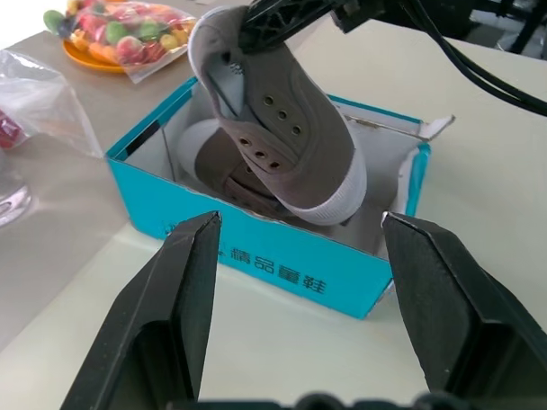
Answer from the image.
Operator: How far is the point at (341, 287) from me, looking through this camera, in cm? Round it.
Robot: 23 centimeters
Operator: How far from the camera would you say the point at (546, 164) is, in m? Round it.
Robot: 0.37 meters
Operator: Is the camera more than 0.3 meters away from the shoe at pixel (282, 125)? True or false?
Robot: False
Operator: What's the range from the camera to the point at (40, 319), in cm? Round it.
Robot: 24 centimeters
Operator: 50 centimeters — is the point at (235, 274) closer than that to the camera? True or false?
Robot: True
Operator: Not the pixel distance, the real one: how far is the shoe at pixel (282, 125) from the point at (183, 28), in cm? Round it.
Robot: 33 centimeters
